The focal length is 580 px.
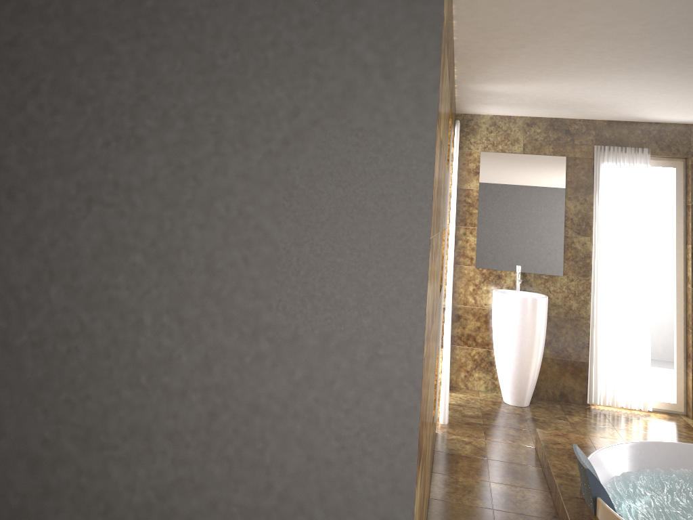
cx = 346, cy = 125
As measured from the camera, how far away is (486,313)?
17.4 feet

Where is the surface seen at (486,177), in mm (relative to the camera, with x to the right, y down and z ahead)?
(1311, 484, 5485)

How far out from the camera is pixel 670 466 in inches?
142

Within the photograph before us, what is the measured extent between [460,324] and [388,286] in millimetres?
3900

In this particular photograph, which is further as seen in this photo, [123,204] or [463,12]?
[463,12]

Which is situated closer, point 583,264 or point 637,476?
point 637,476

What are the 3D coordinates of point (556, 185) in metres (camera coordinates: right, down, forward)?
(1.92, 0.55, 5.36)

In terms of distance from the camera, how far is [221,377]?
1830 mm

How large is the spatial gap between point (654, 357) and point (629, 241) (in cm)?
311

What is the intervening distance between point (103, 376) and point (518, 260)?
4.17 meters

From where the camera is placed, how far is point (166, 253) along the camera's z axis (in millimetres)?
1928

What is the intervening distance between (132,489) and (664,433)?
4256 mm

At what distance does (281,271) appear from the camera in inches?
72.7

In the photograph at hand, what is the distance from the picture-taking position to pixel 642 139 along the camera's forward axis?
5.29 metres

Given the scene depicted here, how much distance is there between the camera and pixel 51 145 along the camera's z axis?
2.07 meters

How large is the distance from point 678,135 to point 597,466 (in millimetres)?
3071

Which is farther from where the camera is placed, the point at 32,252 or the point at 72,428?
the point at 32,252

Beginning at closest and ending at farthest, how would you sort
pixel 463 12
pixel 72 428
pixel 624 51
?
1. pixel 72 428
2. pixel 463 12
3. pixel 624 51

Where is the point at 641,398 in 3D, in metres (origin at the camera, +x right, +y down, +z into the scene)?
(2.49, 2.30, 4.93)

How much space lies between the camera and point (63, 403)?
75.3 inches

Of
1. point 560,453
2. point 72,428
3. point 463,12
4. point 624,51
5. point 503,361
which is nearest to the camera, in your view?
point 72,428

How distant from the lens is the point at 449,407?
4.67 meters

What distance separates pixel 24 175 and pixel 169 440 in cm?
103
